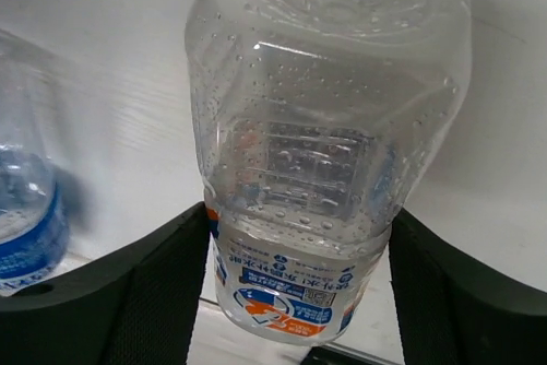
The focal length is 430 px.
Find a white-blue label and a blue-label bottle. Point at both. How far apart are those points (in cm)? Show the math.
White-blue label: at (287, 287), depth ≈ 13.8 cm
Blue-label bottle: at (7, 213), depth ≈ 22.3 cm
Difference across the image ≈ 15.5 cm
Depth difference = 22.3 - 13.8 = 8.5 cm
Distance = √(difference across the image² + depth difference²) = √(15.5² + 8.5²) = 17.7 cm
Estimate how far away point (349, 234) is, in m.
0.126
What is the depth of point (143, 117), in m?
0.203
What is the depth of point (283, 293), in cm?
14.0
